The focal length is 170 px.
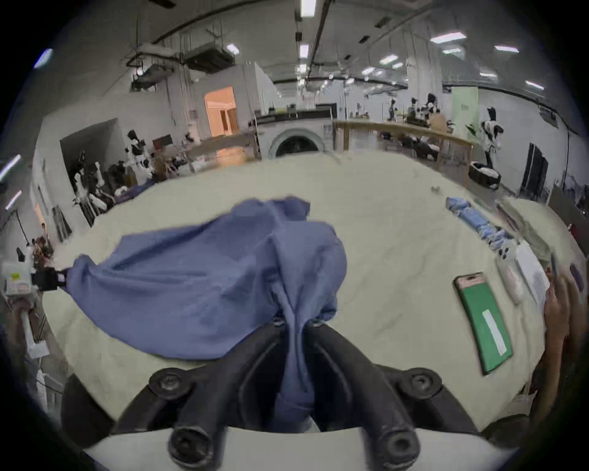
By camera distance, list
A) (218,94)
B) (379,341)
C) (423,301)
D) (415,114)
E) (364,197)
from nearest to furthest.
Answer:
(379,341), (423,301), (364,197), (415,114), (218,94)

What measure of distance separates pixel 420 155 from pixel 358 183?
387.1cm

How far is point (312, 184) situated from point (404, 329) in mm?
447

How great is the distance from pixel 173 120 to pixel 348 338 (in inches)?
270.69

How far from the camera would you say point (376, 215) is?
0.349 m

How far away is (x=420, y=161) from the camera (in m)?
2.879

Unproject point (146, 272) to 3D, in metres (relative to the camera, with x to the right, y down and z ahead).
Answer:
(-0.286, 0.071, 0.251)

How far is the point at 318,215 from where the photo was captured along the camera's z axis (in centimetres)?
37.0

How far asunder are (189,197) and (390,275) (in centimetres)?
68.7

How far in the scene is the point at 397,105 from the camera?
164.54 inches

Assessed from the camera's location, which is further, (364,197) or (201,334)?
(364,197)

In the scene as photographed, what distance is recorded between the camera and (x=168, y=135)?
12.728ft

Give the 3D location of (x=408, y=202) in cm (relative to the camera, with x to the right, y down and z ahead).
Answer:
(29.3, -8.6, 38.3)

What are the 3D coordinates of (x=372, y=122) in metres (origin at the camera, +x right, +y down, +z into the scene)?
(0.599, -0.865, 1.069)

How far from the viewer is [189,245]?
29.5 centimetres

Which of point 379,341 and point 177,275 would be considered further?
point 177,275

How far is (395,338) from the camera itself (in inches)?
6.18

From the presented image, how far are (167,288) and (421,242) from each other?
1.504ft

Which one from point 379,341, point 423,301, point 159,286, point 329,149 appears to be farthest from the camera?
point 329,149

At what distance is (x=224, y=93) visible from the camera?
4334 millimetres

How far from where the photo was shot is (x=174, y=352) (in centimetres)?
15.7

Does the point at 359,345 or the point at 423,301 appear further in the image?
the point at 423,301

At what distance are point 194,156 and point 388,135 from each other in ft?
19.708
